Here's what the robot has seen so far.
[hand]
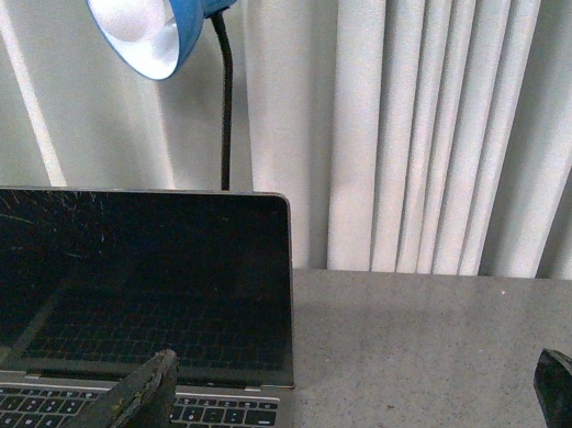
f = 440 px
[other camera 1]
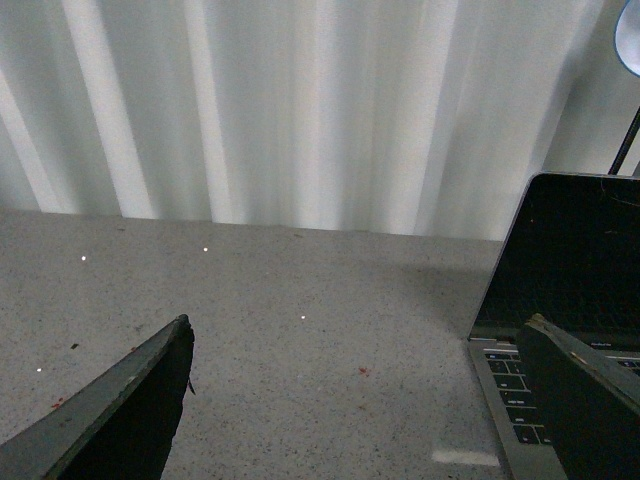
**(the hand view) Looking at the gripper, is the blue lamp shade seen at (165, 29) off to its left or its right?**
left

